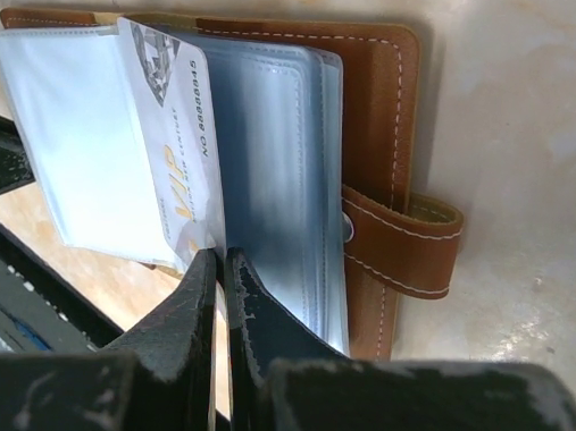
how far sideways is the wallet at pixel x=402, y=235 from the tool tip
4.2 centimetres to the right.
